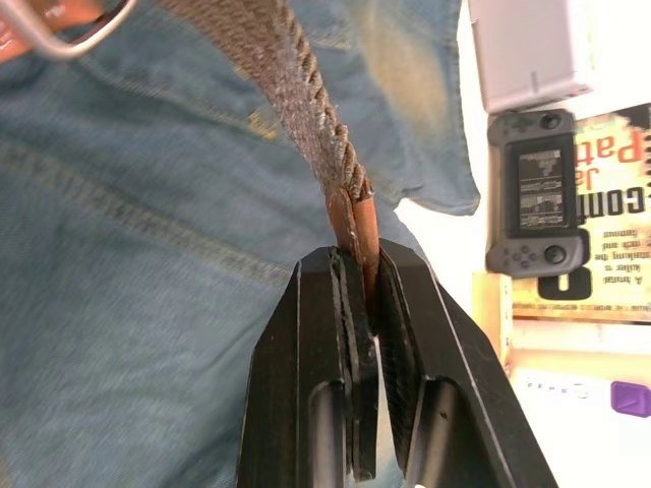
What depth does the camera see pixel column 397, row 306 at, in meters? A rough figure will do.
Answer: 0.07 m
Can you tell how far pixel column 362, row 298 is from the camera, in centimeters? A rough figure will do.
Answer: 7 cm
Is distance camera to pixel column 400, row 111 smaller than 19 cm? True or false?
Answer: false
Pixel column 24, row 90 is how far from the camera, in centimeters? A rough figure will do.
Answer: 15 cm
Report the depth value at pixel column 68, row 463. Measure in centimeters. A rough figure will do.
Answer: 15 cm
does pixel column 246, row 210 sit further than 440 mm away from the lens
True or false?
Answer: false
